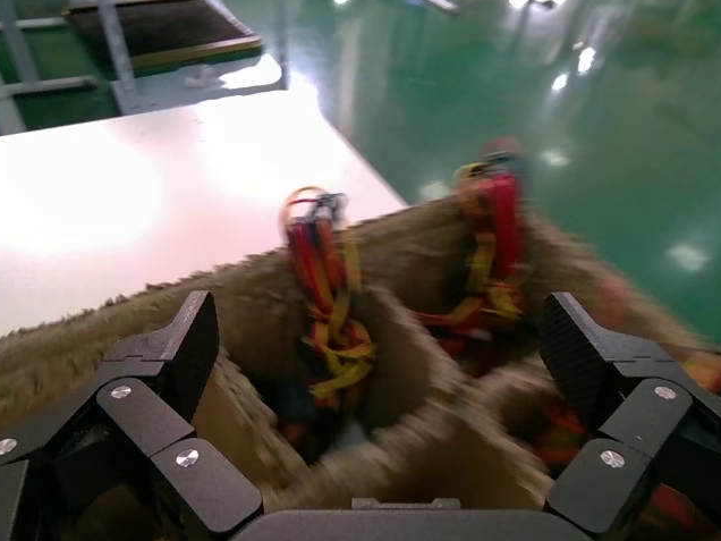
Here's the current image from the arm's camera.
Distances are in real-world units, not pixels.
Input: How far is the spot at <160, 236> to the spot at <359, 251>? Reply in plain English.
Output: Going straight from the spot at <160, 236> to the spot at <359, 251> covers 1.6 feet.
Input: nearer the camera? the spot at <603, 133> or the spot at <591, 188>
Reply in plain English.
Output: Weighing the spot at <603, 133> against the spot at <591, 188> for camera distance, the nearer is the spot at <591, 188>.
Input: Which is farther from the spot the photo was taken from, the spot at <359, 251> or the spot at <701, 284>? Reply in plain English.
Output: Between the spot at <359, 251> and the spot at <701, 284>, the object deeper in the scene is the spot at <701, 284>.
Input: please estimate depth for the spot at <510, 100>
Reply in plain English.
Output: Along the camera's viewing axis, the spot at <510, 100> is 8.8 feet out.
